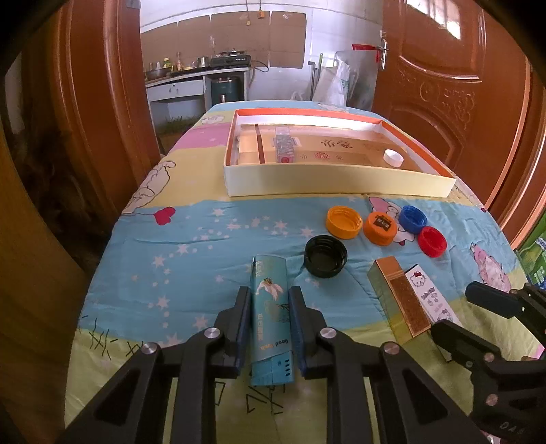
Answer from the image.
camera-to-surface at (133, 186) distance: 20.7 centimeters.
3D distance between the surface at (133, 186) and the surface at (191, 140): 13.6 centimeters.
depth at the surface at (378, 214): 16.5 centimeters.
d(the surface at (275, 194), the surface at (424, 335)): 17.5 centimeters.
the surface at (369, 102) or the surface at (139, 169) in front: The surface at (139, 169).
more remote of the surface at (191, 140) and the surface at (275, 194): The surface at (191, 140).
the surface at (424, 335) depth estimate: 10.5 centimeters.
